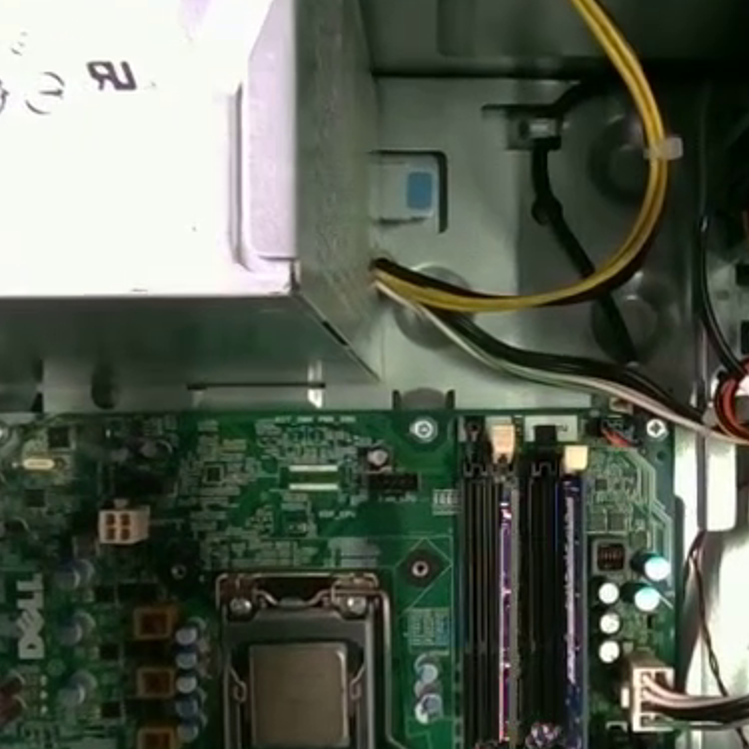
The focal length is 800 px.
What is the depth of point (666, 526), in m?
0.25
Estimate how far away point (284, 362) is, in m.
0.19
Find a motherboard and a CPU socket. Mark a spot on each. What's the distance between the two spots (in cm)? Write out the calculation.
Motherboard: at (230, 636), depth ≈ 24.1 cm
CPU socket: at (304, 636), depth ≈ 24.1 cm
Offset across the image ≈ 2.3 cm
Depth offset = 24.1 - 24.1 = 0.0 cm
Total distance = √(offset across the image² + depth offset²) = √(2.3² + 0.0²) = 2.3 cm
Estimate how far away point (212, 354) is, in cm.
17.2
